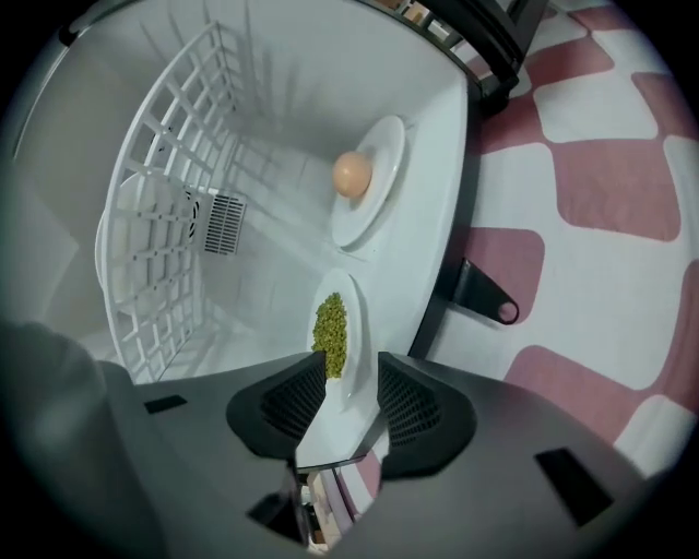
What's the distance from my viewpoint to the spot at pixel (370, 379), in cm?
Approximately 12.5 centimeters.
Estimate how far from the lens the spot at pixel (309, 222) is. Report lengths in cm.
I'd say 25.4 centimeters.
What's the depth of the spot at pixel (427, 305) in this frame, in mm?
I'd estimate 96 millimeters.
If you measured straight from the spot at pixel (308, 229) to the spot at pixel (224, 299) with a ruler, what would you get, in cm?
Looks like 18.1 centimeters.
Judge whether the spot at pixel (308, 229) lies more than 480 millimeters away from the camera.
nope
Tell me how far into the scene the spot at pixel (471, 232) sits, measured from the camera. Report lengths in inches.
About 4.6 inches.
